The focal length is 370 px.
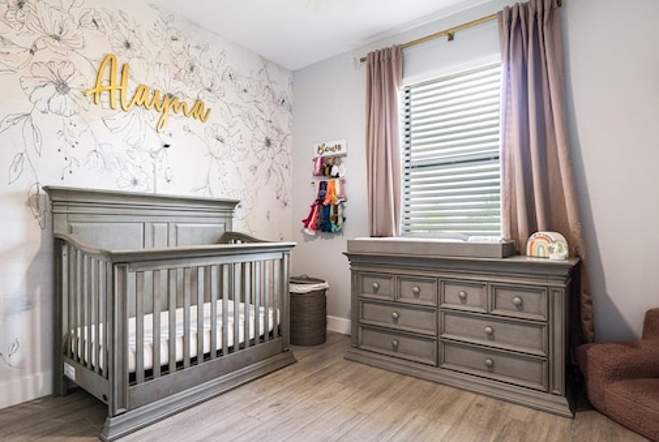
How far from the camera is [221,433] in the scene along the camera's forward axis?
5.42 ft

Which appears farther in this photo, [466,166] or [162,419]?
[466,166]

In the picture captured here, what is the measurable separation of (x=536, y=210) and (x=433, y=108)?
109 centimetres

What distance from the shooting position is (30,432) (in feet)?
5.17

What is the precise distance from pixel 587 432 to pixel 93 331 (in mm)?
2386

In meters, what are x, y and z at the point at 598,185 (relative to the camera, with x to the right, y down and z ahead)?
(1.54, -0.20, 2.34)

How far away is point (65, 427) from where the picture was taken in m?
1.64

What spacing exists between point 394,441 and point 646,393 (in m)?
1.15

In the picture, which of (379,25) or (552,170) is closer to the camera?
(552,170)

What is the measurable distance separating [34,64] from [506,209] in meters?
2.94

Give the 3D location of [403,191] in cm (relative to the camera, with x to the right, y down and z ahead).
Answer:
(58, -24, 308)

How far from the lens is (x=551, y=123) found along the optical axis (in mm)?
2399

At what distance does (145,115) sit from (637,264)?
3115 millimetres

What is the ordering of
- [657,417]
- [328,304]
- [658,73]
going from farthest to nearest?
1. [328,304]
2. [658,73]
3. [657,417]

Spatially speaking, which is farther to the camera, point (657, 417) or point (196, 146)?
point (196, 146)

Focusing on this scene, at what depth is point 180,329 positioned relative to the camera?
198cm

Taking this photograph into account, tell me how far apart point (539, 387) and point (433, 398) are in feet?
1.74

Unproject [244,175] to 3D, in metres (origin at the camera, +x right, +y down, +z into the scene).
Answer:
(-0.75, -0.40, 3.22)

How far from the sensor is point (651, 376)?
6.58ft

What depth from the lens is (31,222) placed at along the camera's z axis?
75.1 inches

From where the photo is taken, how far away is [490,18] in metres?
2.65

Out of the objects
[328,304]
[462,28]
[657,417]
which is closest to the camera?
[657,417]

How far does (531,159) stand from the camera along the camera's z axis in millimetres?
2417
